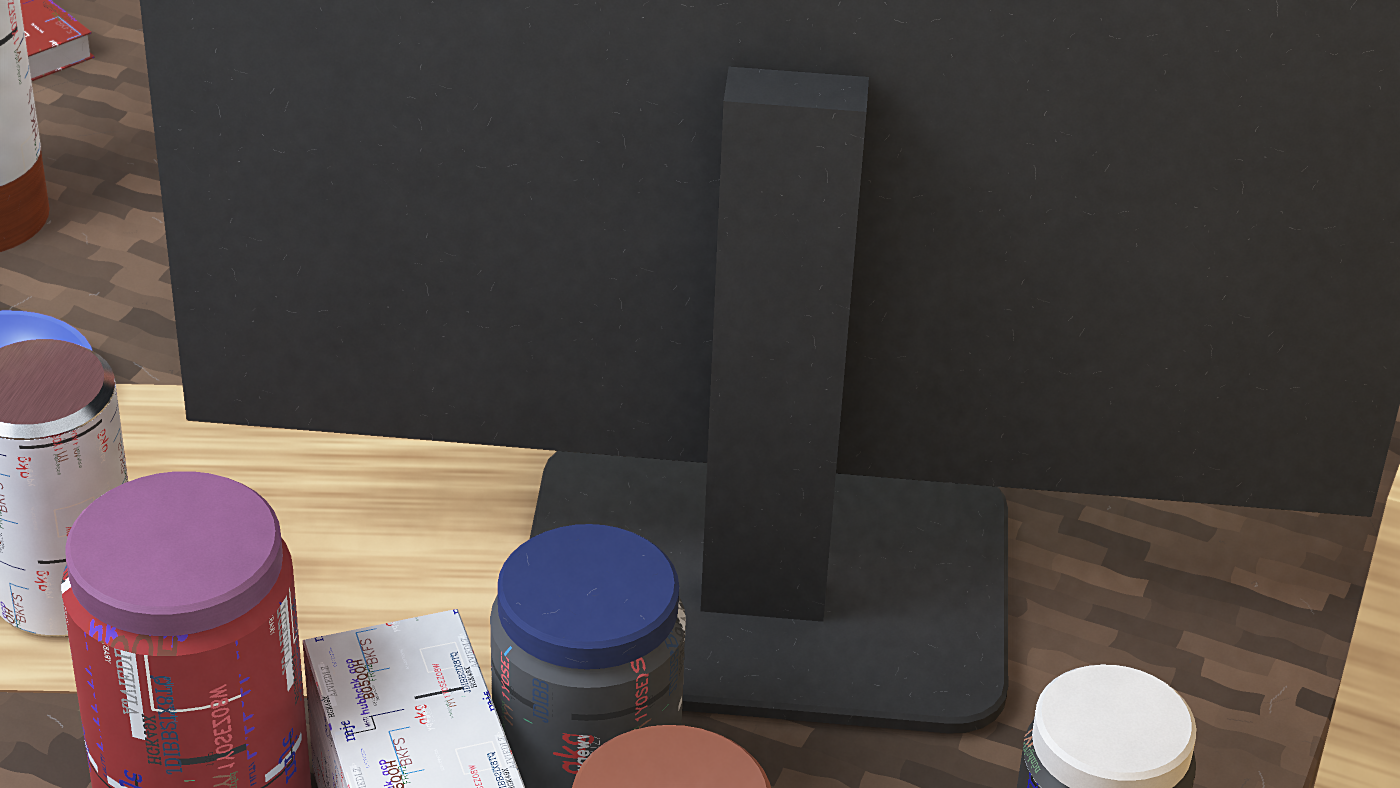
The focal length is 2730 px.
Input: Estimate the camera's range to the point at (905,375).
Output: 1158 mm.
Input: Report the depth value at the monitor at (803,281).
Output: 1098 mm.
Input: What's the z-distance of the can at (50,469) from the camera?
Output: 1141 mm.
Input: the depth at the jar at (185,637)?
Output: 1014 mm.
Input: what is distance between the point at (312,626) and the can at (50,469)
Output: 144 mm.
